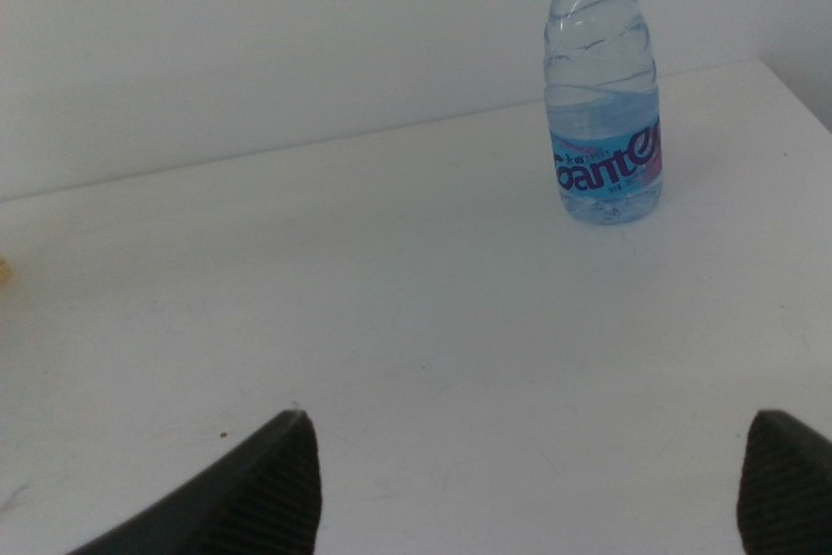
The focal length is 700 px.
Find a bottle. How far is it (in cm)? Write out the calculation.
Location: (601, 70)
Edge pixels: (548, 113), (657, 108)
Span in the image = sqrt((657 - 548)**2 + (113 - 108)**2) = 109 px
Real span ~ 6.1 cm
Distance from the camera = focal length * real span / span in the image = 700 * 6.1 / 109 = 39.2 cm
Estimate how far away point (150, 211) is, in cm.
56.5
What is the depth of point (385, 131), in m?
0.615
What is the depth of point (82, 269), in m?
0.509
